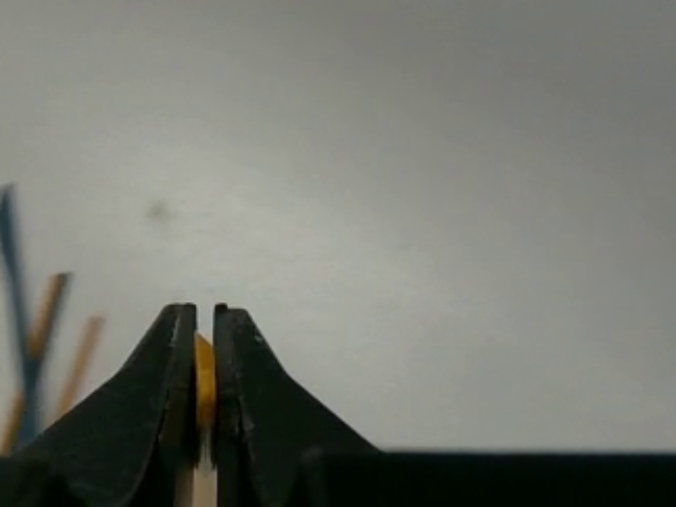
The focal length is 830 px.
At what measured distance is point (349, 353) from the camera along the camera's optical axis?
44.1 centimetres

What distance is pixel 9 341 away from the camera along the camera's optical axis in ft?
1.51

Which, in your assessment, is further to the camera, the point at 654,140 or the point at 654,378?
the point at 654,140

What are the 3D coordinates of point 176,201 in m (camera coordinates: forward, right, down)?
(0.478, -0.096, -0.031)

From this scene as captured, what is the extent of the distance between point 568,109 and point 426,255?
4.49 inches

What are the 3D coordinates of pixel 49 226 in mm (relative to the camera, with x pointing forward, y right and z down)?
(481, -175, -16)

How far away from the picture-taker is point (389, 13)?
503mm

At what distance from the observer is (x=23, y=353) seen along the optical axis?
45.6 cm

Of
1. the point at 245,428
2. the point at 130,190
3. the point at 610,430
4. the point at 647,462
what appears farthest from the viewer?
the point at 130,190

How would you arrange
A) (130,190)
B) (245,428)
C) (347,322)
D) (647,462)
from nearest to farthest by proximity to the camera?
(647,462) → (245,428) → (347,322) → (130,190)

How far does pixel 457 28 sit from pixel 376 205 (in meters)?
0.12

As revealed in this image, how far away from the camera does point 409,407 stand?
43.0 cm

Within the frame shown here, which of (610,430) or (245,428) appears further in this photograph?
(610,430)

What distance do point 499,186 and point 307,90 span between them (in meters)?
0.12

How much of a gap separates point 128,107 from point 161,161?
0.05 m

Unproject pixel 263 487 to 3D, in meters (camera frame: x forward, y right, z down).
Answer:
(0.071, -0.006, 0.020)

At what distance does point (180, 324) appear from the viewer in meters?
0.13

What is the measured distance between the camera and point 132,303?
1.511 feet

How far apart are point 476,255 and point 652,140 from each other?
11.1 cm

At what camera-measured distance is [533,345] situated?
0.43 metres

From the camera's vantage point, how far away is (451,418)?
0.43 metres

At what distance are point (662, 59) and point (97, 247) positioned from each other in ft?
1.10

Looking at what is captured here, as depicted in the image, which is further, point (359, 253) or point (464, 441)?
point (359, 253)
